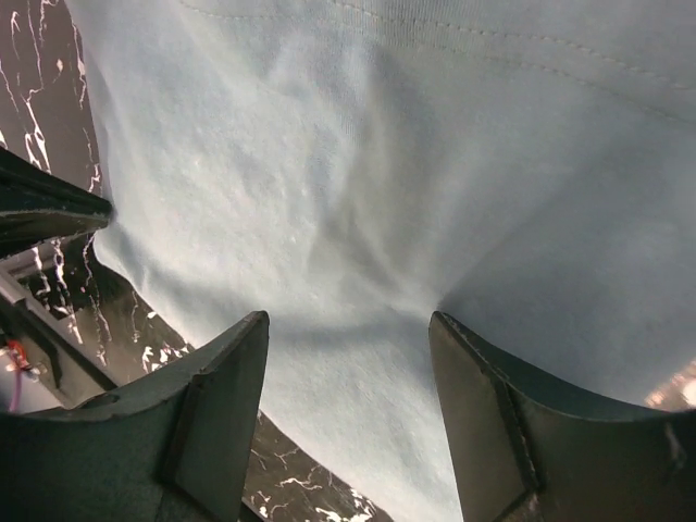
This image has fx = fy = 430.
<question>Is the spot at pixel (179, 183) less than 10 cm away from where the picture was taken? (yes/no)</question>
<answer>No</answer>
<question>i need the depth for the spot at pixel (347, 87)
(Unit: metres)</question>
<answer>0.129 m</answer>
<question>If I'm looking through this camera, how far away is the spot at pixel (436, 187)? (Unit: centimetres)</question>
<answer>12.6 cm</answer>
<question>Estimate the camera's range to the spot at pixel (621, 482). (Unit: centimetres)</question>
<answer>5.0 cm</answer>
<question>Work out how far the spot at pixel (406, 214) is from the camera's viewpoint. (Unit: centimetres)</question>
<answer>13.6 cm</answer>
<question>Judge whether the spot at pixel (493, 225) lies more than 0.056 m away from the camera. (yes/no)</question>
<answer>Yes</answer>
